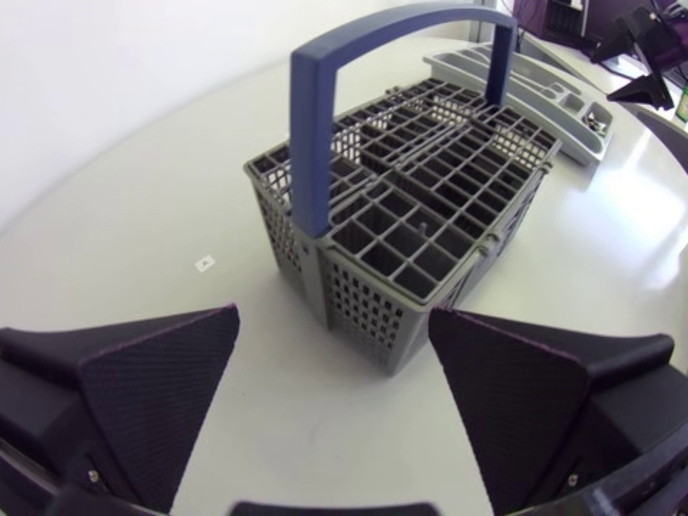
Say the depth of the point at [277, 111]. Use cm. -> 47.8 centimeters.
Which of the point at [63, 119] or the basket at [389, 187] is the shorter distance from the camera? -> The basket at [389, 187].
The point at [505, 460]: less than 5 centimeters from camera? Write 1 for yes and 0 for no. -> 0
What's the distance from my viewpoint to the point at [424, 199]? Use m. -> 0.180 meters.
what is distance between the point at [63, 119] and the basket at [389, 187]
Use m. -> 0.558 meters.
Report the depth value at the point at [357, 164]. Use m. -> 0.194 meters.
